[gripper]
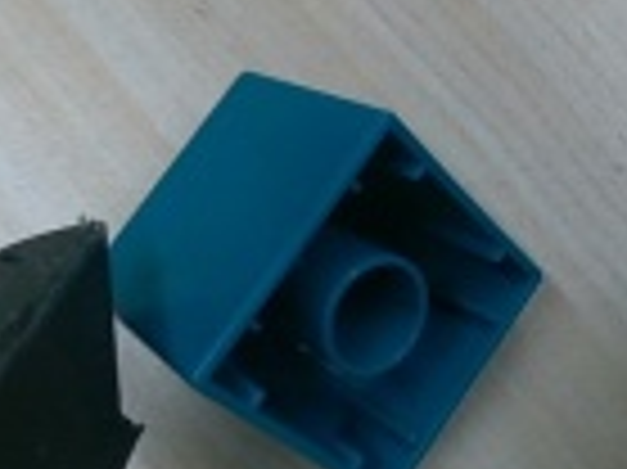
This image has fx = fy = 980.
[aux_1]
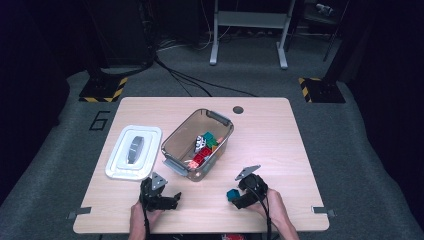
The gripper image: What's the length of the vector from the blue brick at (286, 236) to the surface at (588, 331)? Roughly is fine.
about 45 mm
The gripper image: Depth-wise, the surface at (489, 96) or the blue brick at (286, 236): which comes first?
the blue brick at (286, 236)
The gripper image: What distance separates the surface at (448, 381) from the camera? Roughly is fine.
about 110 mm
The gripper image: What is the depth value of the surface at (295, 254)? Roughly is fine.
about 92 mm
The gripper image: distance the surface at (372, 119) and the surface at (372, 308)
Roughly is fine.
about 22 mm
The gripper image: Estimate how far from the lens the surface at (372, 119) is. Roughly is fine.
about 95 mm
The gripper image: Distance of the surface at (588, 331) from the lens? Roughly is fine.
about 118 mm
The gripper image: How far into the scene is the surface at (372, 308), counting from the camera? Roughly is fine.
about 107 mm
